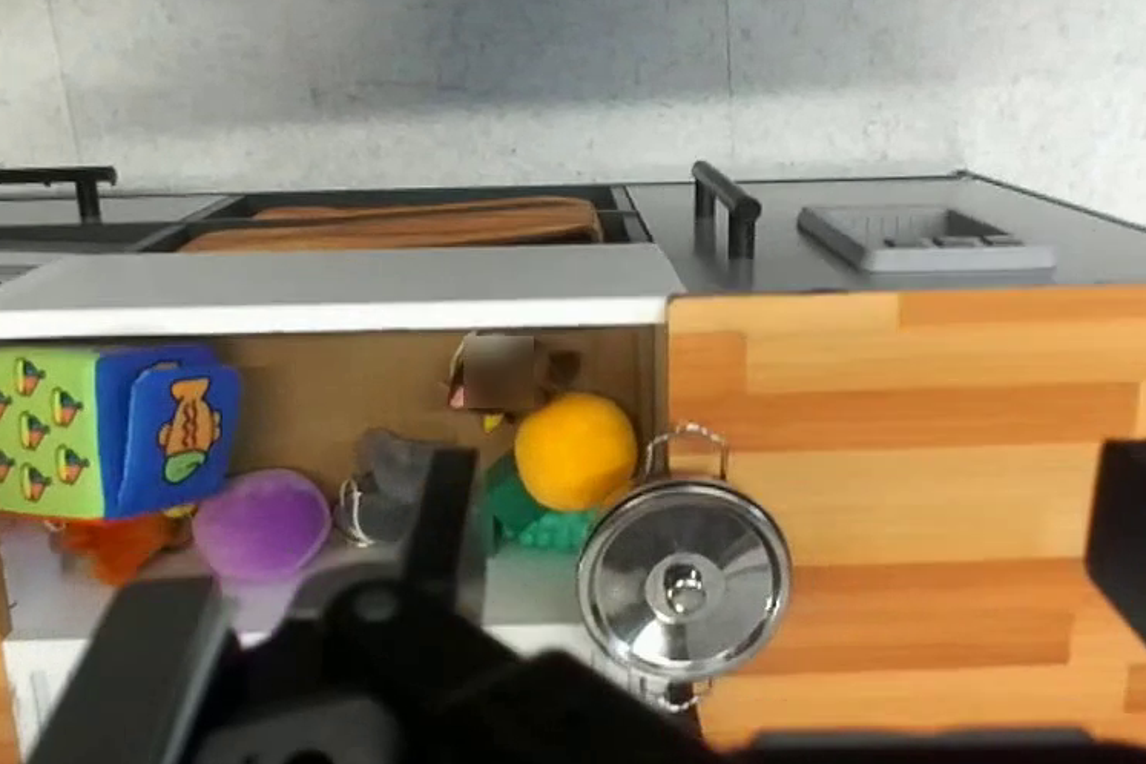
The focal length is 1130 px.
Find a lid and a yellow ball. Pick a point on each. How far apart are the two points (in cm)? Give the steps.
Lid: at (686, 563), depth ≈ 51.5 cm
Yellow ball: at (577, 436), depth ≈ 58.6 cm
Difference in the image plane ≈ 7.5 cm
Depth difference = 58.6 - 51.5 = 7.1 cm
Distance = √(difference in the image plane² + depth difference²) = √(7.5² + 7.1²) = 10.3 cm
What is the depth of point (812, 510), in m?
0.552
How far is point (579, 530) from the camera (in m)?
0.636
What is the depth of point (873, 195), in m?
0.946
